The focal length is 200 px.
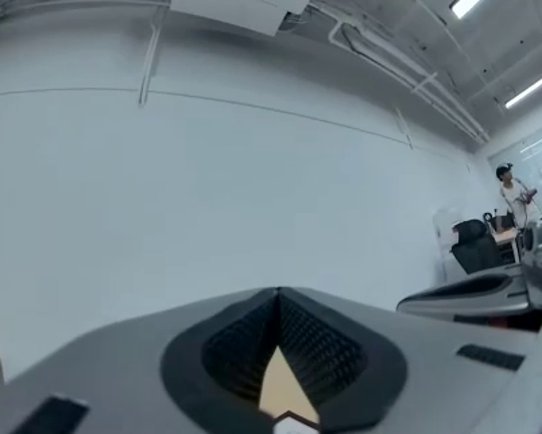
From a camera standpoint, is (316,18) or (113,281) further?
(316,18)

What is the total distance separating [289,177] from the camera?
1.004 m

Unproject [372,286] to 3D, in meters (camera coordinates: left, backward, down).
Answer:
(-0.555, -1.041, 0.394)

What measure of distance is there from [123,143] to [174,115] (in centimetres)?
26.9

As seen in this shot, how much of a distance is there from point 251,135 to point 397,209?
1132mm

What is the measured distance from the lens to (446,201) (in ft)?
5.862

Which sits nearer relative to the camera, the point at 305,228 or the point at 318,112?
the point at 305,228

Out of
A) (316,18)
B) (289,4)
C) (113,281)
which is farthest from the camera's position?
(316,18)

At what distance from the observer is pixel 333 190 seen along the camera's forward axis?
111.0 centimetres

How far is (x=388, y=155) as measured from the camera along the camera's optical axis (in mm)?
1490

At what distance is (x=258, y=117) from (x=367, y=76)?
1.779 meters

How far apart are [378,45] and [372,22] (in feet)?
1.448

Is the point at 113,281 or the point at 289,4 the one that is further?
the point at 289,4

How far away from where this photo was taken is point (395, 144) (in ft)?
5.250

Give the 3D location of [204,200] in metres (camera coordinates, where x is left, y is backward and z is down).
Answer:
(0.269, -0.797, -0.065)

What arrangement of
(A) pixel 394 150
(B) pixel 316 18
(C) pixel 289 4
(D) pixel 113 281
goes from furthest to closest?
(A) pixel 394 150
(B) pixel 316 18
(C) pixel 289 4
(D) pixel 113 281

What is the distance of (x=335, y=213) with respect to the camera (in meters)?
1.068

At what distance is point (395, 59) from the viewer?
51.00 inches

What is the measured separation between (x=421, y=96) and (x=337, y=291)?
2275 mm

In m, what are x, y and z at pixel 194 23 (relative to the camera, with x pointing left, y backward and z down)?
(0.561, -1.023, -1.356)

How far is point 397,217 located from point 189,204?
1324mm

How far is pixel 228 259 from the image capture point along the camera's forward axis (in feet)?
2.551

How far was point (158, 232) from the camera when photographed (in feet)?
2.279
